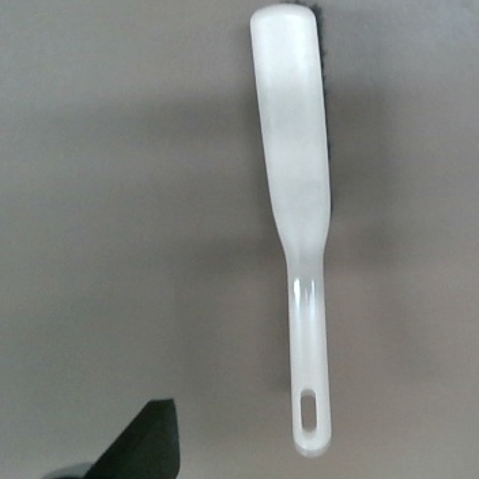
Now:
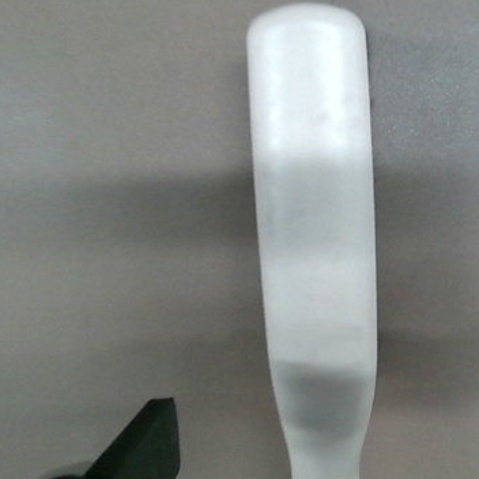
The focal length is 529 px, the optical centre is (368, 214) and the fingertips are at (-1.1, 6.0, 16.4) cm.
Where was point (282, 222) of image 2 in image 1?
[275, 125]
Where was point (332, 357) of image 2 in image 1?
[304, 199]
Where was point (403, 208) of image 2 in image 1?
[348, 117]
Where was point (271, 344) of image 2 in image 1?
[272, 194]
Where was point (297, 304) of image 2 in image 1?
[285, 170]
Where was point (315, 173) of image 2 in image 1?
[291, 99]
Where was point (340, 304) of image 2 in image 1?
[308, 169]
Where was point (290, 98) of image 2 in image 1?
[276, 58]
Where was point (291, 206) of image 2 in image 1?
[280, 117]
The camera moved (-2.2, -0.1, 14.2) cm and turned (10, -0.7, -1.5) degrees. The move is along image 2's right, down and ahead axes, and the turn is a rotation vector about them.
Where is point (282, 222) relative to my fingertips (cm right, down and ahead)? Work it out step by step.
Match in image 1: (275, 125)
Lens distortion: small
With the camera's turn undone = (275, 125) rotated by (-10, 0.7, 1.5) degrees = (284, 216)
Parallax in y = 216 - 222 = -6 px, too small to triangulate
Estimated depth: about 16.7 cm
Right of the camera = (x - centre x) * depth / focal length = (282 - 368) * 16.7 / 529 = -2.7 cm
Down from the camera = (y - centre y) * depth / focal length = (222 - 214) * 16.7 / 529 = 0.3 cm
From the fingertips = (right, down, depth) - fingertips = (-2.7, 0.3, 16.7) - (-1.1, 6.0, 16.4) = (-1.6, -5.7, 0.3) cm
Between the fingers? no
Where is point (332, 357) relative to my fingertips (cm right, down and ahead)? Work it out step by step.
Match in image 1: (304, 199)
Lens distortion: small
With the camera's turn undone = (304, 199) rotated by (-10, 0.7, 1.5) degrees = (309, 290)
Parallax in y = 290 - 357 = -67 px
Pixels from centre = 290 - 214 = 76 px
Depth = (focal length * move down - pixels from centre * move ahead) / parallax = (529 * (-0.1) - 76 * 14.2) / (-67) = (-52.9 - 1079.2) / (-67) = -1132.1 / (-67) = 16.9 cm
Right of the camera = (x - centre x) * depth / focal length = (332 - 368) * 16.9 / 529 = -1.2 cm
Down from the camera = (y - centre y) * depth / focal length = (357 - 214) * 16.9 / 529 = 4.6 cm
From the fingertips = (right, down, depth) - fingertips = (-1.2, 4.6, 16.9) - (-1.1, 6.0, 16.4) = (-0.1, -1.4, 0.5) cm
Between the fingers? maybe
